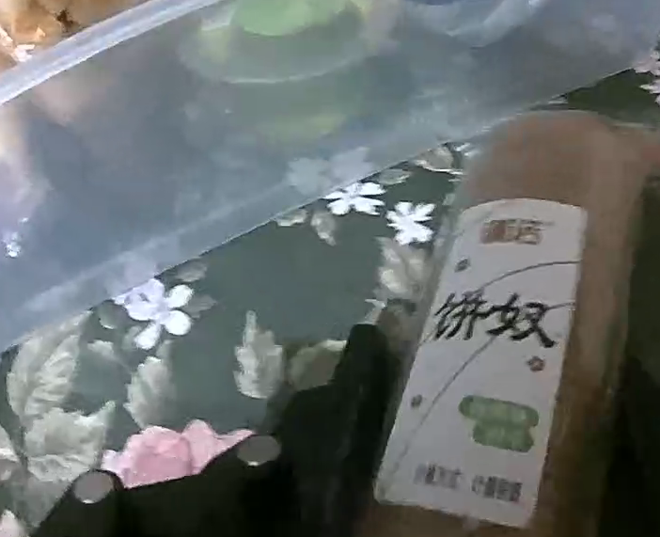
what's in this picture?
a brown packaged item with a white label lies on a dark green floral cloth, next to a cloudy see-through plastic container or bag, with black gripper parts at the bottom.
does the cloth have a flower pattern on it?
yes, it's floral.
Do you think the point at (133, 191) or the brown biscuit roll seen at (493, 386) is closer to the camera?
the brown biscuit roll seen at (493, 386)
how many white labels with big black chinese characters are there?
there's just one.
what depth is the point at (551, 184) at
10.3 cm
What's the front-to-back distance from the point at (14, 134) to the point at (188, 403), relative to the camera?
4.0 cm
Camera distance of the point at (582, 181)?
10.2 cm
